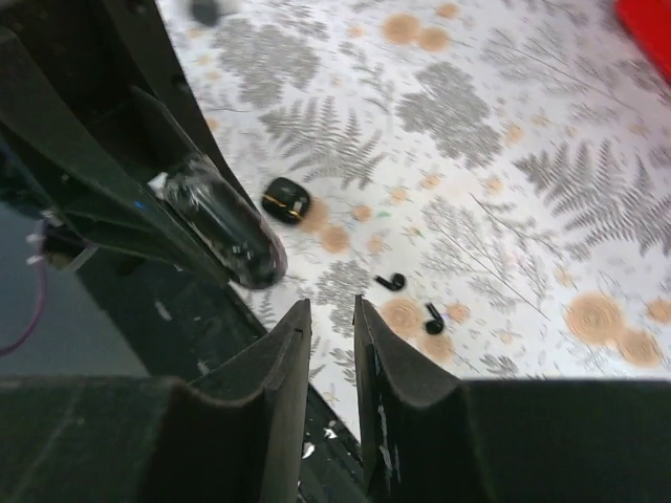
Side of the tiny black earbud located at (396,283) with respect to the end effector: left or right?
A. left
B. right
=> B.
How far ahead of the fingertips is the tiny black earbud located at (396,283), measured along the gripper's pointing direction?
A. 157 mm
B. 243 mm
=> A.
